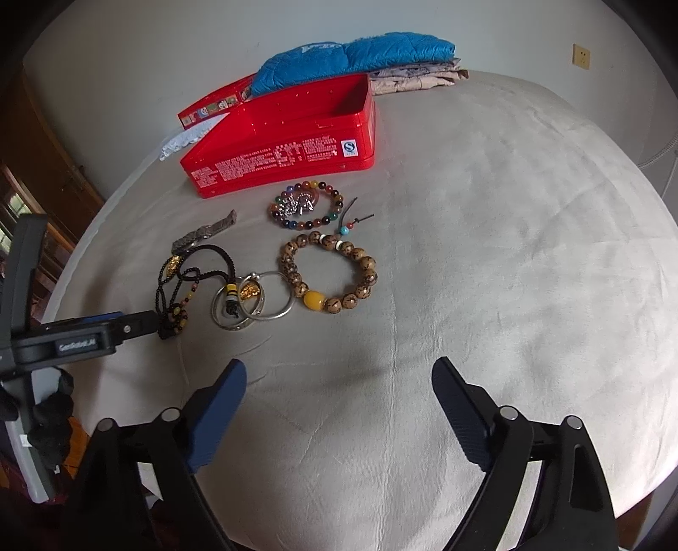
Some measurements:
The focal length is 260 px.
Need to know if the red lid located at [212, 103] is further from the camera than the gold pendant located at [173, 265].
Yep

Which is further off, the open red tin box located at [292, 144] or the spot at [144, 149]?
The spot at [144, 149]

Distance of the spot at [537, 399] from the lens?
117 millimetres

